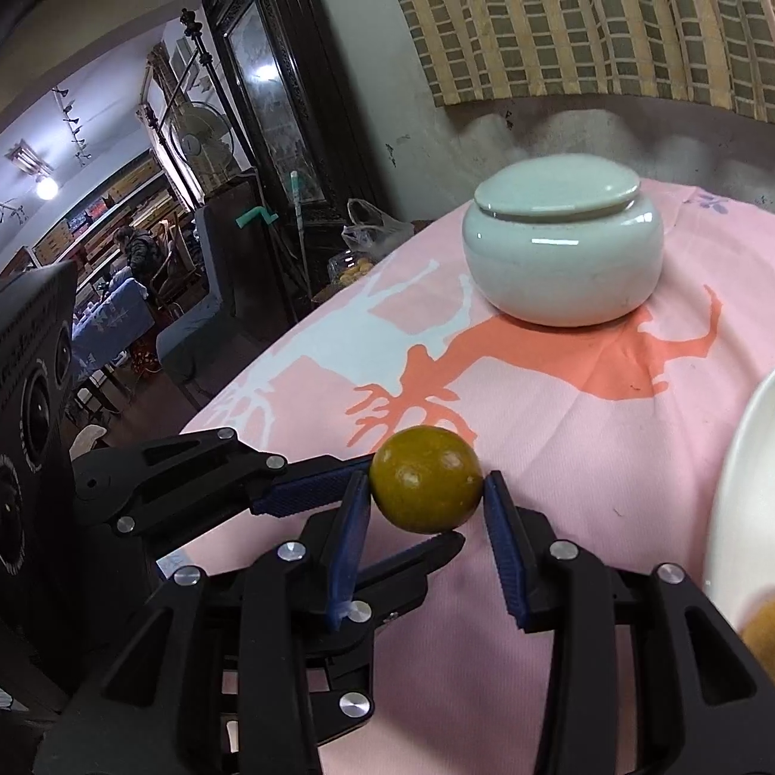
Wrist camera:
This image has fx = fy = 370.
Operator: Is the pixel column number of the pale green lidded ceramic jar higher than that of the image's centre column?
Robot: Yes
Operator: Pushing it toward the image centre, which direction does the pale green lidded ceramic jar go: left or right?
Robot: Left
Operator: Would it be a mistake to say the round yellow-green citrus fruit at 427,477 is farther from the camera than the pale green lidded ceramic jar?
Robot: Yes
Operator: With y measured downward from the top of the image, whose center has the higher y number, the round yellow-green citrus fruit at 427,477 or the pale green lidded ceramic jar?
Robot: The round yellow-green citrus fruit
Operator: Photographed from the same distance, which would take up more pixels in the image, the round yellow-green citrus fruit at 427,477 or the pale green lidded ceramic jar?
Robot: The pale green lidded ceramic jar
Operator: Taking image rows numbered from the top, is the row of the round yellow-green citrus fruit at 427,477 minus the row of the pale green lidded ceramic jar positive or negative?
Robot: Positive
